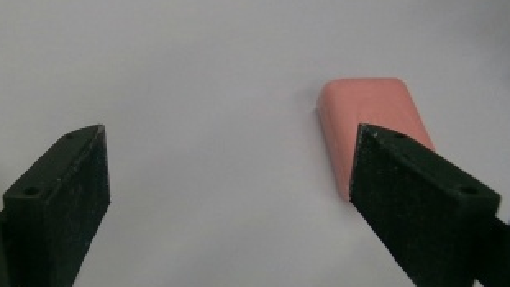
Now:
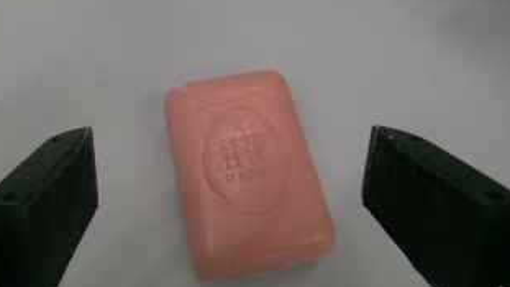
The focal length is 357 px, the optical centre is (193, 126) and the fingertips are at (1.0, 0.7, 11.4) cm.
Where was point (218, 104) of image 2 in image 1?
[363, 93]
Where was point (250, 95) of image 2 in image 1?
[383, 91]
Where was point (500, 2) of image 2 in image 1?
out of view
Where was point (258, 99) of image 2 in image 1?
[389, 94]
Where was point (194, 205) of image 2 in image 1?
[344, 161]
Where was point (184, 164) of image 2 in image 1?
[339, 131]
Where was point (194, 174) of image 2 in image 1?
[346, 138]
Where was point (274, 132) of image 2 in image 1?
[401, 114]
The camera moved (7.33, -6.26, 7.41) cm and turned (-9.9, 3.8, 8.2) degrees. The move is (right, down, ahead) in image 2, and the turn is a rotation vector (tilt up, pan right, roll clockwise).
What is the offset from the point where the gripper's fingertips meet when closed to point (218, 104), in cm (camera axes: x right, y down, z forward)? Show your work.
Same point in image 1: (363, 93)
Lens distortion: small
With the camera's turn undone = (363, 93) rotated by (9.9, -3.8, -8.2) degrees = (330, 8)
Shift in x = 330 - 218 = 112 px
Pixels from centre = 330 - 193 = 137 px
Depth = (focal length · move right - pixels from centre · move ahead) / shift = (357 · 7.33 - 137 · 7.41) / 112 = (2616.81 - 1015.17) / 112 = 1601.64 / 112 = 14.3 cm
Right of the camera = (x - centre x) · depth / focal length = (218 - 193) · 14.3 / 357 = 1.0 cm
Down from the camera = (y - centre y) · depth / focal length = (104 - 126) · 14.3 / 357 = -0.9 cm
From the fingertips = (right, down, depth) - fingertips = (1.0, -0.9, 14.3) - (1.0, 0.7, 11.4) = (0.0, -1.6, 2.9) cm
If I closed now, would that point be between the fingertips? no
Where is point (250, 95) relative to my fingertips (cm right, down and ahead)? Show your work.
Same point in image 1: (383, 91)
Lens distortion: small
With the camera's turn undone = (383, 91) rotated by (9.9, -3.8, -8.2) degrees = (349, 4)
Shift in x = 349 - 250 = 99 px
Pixels from centre = 349 - 193 = 156 px
Depth = (focal length · move right - pixels from centre · move ahead) / shift = (357 · 7.33 - 156 · 7.41) / 99 = (2616.81 - 1155.96) / 99 = 1460.85 / 99 = 14.8 cm
Right of the camera = (x - centre x) · depth / focal length = (250 - 193) · 14.8 / 357 = 2.4 cm
Down from the camera = (y - centre y) · depth / focal length = (95 - 126) · 14.8 / 357 = -1.3 cm
From the fingertips = (right, down, depth) - fingertips = (2.4, -1.3, 14.8) - (1.0, 0.7, 11.4) = (1.4, -2.0, 3.4) cm
If I closed now, would that point be between the fingertips? no
